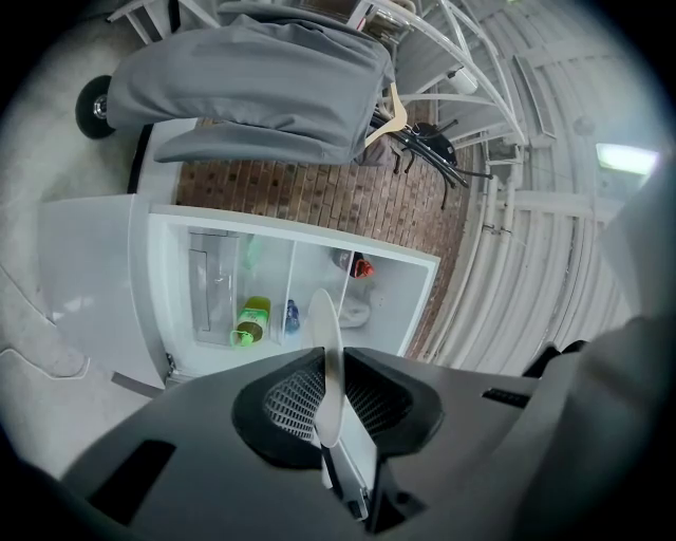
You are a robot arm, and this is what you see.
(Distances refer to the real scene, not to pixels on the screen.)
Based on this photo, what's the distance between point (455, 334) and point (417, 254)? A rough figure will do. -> Close to 127 cm.
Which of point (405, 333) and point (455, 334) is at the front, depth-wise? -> Point (405, 333) is nearer.
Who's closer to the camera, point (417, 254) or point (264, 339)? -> Point (417, 254) is closer.
